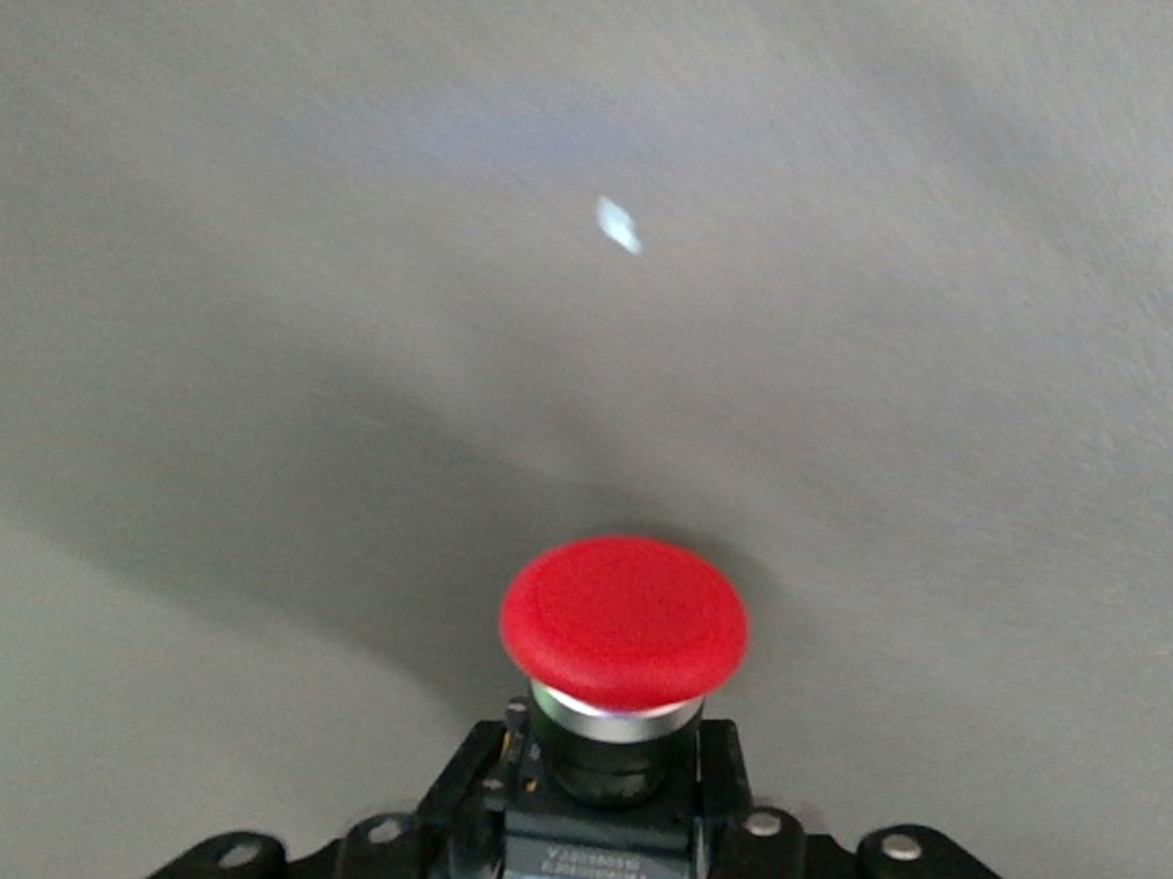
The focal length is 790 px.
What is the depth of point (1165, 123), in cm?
11.5
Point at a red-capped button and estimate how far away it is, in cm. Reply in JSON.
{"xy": [618, 622], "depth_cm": 12.2}
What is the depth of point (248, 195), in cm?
14.0
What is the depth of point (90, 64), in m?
0.134
